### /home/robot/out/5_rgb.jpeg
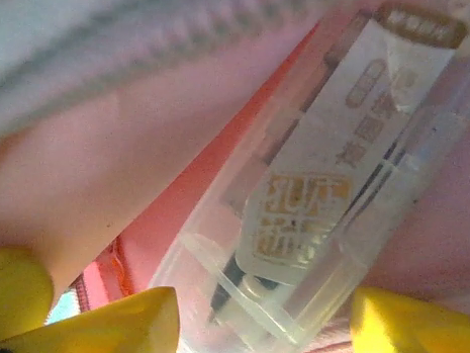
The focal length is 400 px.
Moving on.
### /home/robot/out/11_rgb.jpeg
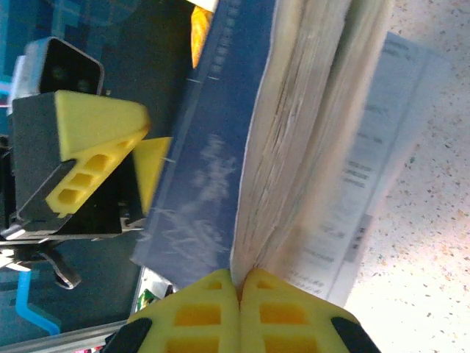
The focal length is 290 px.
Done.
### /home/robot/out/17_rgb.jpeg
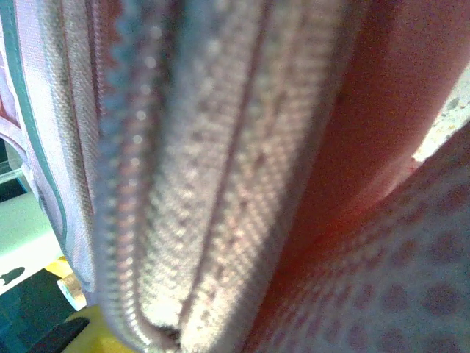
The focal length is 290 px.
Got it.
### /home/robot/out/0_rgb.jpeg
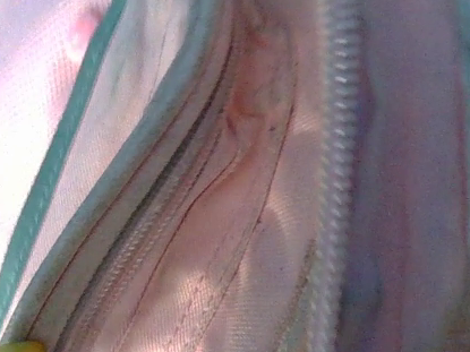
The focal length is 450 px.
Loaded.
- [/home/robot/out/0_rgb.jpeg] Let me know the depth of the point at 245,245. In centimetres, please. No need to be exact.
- 9 cm
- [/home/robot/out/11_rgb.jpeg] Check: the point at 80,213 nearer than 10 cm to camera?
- No
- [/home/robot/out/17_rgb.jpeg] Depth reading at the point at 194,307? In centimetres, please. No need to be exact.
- 6 cm
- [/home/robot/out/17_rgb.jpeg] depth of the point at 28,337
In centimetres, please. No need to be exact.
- 67 cm
